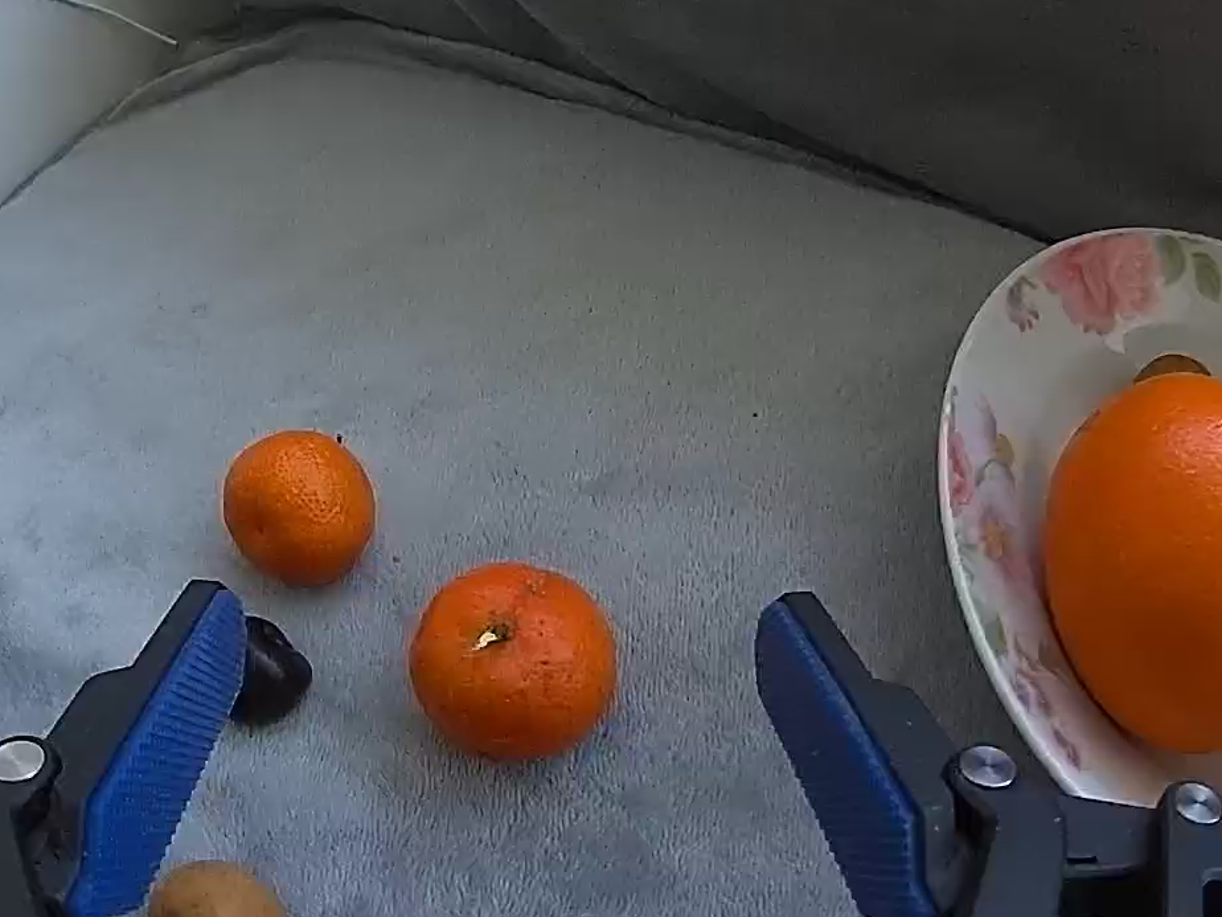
Which side, left or right, should the arm veer to avoid clipping the floral plate near (1138, 290)? -> Left
Suppose you trimmed away the right half of the picture. Would most of the dark plum remain? -> Yes
If you listed the objects in the order a Hebrew reader scans a line, which comes last, the tangerine near (511, 659) or the dark plum? -> The dark plum
Which half of the photo would you search to find the part of the floral plate near (1138, 290), right or left? -> Right
